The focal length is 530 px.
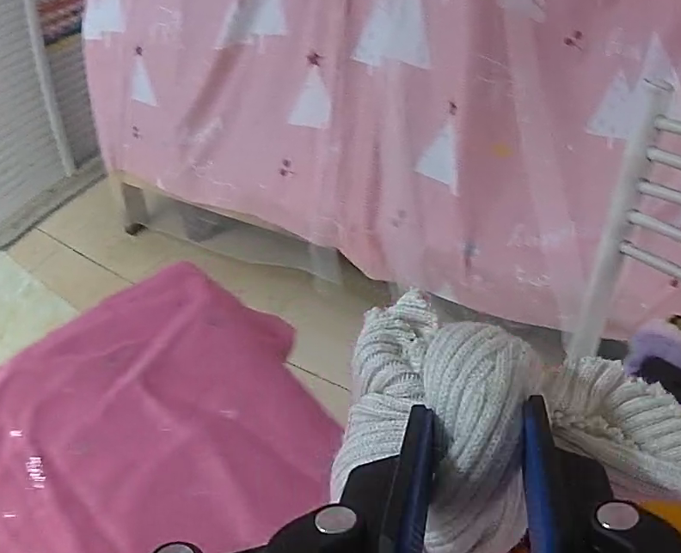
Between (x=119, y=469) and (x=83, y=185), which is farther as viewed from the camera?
(x=83, y=185)

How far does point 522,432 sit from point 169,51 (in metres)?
1.425

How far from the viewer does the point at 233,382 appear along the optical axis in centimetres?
30.3

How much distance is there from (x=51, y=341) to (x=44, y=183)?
202.7 centimetres

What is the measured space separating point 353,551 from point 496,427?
4.7 cm

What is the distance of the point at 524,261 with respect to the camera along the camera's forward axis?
0.984m

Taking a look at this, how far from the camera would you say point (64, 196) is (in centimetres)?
206.9

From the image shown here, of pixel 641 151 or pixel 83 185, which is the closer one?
pixel 641 151

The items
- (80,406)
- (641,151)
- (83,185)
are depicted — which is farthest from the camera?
(83,185)

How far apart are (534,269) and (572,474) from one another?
95.6cm

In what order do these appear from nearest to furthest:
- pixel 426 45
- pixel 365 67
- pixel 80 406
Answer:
pixel 80 406
pixel 426 45
pixel 365 67

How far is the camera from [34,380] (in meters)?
0.313

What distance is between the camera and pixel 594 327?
1.833ft

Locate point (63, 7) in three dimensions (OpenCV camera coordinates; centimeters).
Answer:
(-122.1, -107.3, 176.2)

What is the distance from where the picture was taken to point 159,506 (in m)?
0.244

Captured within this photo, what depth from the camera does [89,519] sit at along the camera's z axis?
238 mm

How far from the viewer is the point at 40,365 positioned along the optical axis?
323 mm

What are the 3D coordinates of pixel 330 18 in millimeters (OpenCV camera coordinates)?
(-46, -546, 1036)

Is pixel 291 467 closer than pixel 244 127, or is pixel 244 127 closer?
pixel 291 467

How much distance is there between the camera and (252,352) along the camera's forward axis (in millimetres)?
321

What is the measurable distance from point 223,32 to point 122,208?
0.848m

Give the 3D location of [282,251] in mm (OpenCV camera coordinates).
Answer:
(-174, -74, 1565)

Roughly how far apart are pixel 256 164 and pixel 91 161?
4.335 ft
